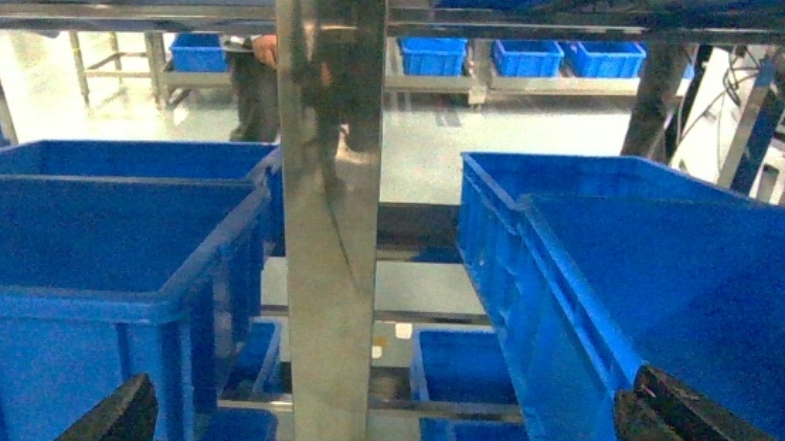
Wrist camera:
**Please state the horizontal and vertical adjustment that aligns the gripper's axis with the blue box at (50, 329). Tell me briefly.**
It's 19.8 centimetres left and 16.3 centimetres down.

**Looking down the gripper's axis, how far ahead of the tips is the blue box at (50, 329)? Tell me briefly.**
22.1 centimetres ahead.

